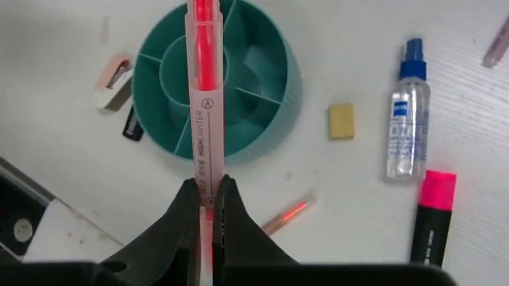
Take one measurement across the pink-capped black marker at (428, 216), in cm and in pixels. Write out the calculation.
Actual size ≈ 2.7 cm
Edges: (416, 215), (449, 220)
Size in the image = √((449 − 416)² + (220 − 215)²) = 33 px
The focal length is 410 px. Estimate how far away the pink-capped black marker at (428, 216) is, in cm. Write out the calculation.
Distance = focal length × actual size ÷ size in the image = 410 × 2.7 ÷ 33 = 33.5 cm
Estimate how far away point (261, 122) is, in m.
0.404
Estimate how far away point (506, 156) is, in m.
0.350
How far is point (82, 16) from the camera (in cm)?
53.1
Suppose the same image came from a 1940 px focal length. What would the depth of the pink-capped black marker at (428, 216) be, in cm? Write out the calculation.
Distance = focal length × actual size ÷ size in the image = 1940 × 2.7 ÷ 33 = 158.7 cm
